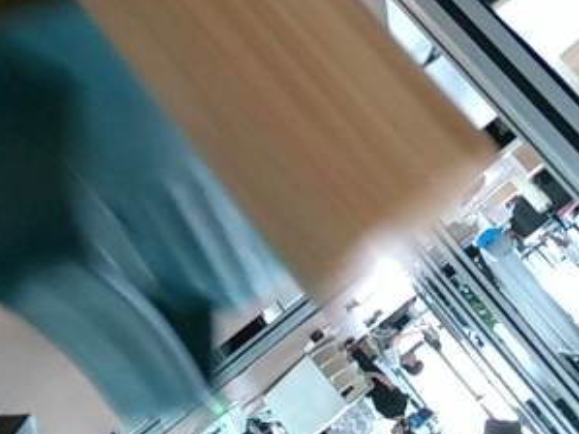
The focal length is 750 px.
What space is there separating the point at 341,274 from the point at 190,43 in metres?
0.027

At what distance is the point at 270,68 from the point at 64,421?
4.718 ft

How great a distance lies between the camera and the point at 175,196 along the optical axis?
0.413ft

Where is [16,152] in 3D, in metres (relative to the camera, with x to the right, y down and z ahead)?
(-0.043, -0.010, 0.119)

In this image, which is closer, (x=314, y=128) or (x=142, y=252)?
(x=314, y=128)

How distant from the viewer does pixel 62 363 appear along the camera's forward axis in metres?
1.097

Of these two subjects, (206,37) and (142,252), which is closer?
(206,37)

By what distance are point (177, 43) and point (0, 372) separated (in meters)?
0.966

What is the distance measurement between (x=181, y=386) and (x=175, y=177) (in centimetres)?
5.6

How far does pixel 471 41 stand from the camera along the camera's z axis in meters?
0.552

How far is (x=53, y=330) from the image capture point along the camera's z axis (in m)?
0.140

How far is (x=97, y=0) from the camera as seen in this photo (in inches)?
3.15

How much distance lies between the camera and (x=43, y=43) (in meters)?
0.106

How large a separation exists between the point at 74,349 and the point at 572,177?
453 mm

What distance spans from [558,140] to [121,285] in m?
0.458

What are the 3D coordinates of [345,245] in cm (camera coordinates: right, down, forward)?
(0.5, 0.2, 6.8)

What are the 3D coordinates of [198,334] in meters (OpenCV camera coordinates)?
(-0.018, 0.023, 0.153)

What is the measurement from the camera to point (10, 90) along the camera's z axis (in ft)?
0.370

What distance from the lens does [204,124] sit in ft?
0.246

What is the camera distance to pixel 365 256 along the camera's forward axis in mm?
68
